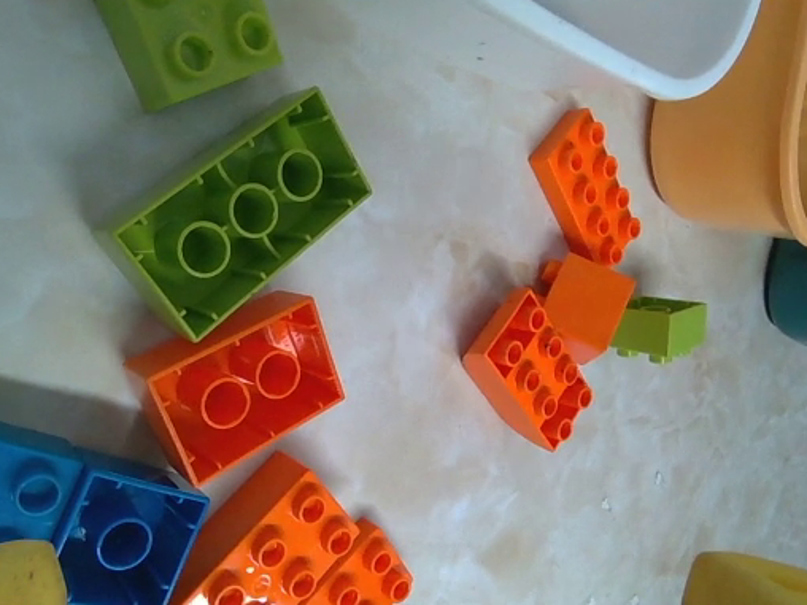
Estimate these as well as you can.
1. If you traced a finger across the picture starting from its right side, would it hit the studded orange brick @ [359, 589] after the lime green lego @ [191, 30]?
No
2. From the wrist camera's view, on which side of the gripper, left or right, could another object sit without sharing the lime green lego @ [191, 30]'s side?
Right
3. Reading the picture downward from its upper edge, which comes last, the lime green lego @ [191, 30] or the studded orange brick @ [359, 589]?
The studded orange brick
